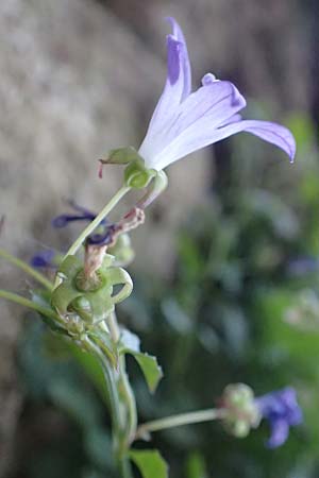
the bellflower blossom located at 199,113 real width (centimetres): 2.0
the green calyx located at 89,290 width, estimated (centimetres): 1.1
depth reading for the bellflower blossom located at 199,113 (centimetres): 14.2
